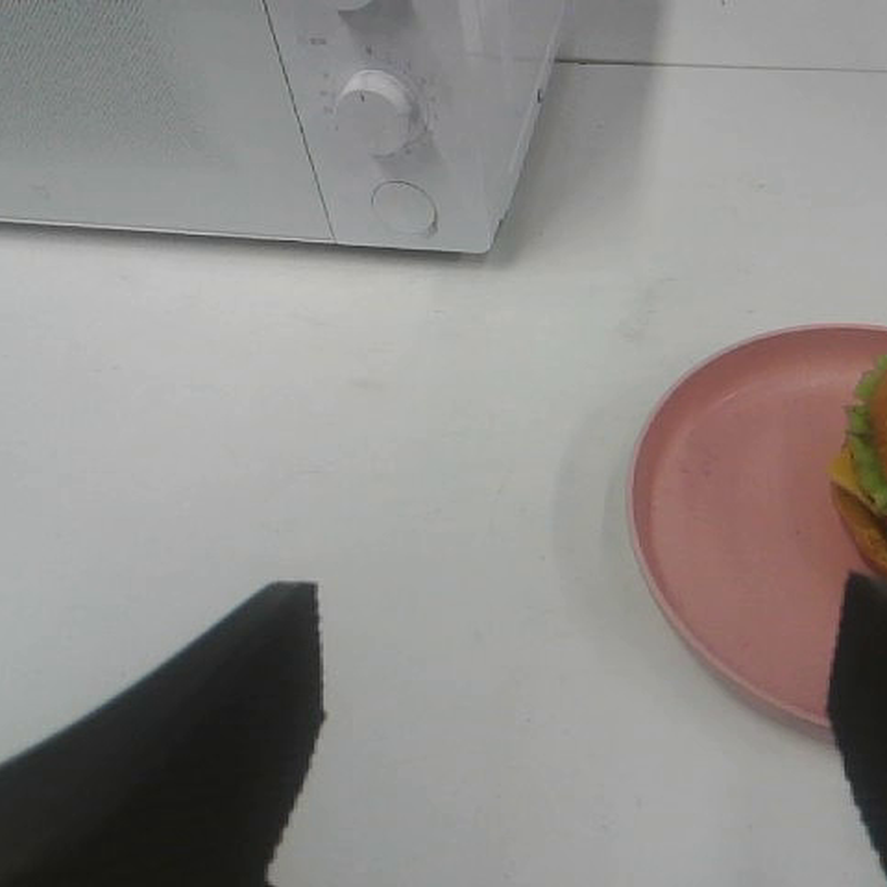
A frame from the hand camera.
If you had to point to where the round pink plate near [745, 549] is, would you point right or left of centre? right
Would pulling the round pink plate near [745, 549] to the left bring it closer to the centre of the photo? yes
